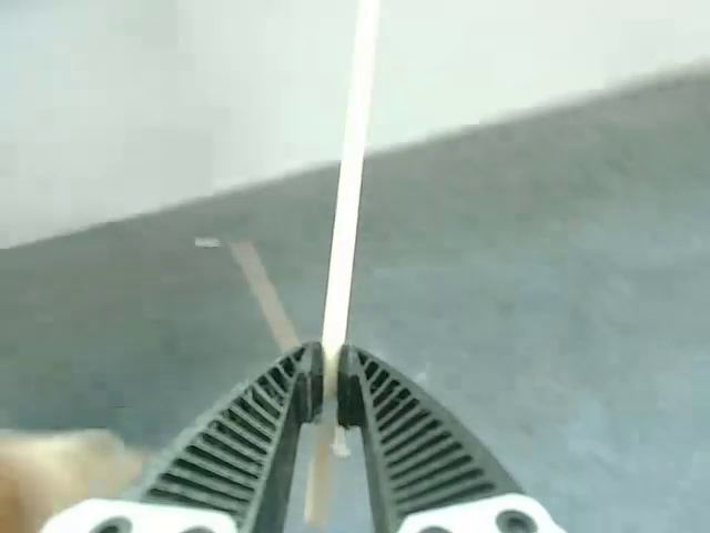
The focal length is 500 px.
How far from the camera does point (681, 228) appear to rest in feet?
1.204

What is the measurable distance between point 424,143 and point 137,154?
0.275m

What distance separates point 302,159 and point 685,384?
0.365 metres

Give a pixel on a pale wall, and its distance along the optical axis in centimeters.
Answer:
(111, 100), 43.5 centimeters

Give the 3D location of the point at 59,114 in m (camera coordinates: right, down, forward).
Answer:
(-0.273, -0.135, 0.445)

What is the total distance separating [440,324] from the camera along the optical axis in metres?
0.379

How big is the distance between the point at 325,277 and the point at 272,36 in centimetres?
19.7

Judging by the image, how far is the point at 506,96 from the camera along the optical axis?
43.7 cm

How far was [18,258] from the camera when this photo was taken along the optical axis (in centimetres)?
54.9

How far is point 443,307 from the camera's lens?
387 mm

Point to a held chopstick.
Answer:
[348, 190]

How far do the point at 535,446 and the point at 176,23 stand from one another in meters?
0.399

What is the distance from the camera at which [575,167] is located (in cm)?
41.6

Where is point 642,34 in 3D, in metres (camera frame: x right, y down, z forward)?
(0.218, -0.184, 0.396)

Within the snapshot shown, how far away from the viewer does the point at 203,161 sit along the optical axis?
49.1 centimetres

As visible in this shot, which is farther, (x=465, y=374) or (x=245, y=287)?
(x=245, y=287)

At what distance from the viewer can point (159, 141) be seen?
0.471m
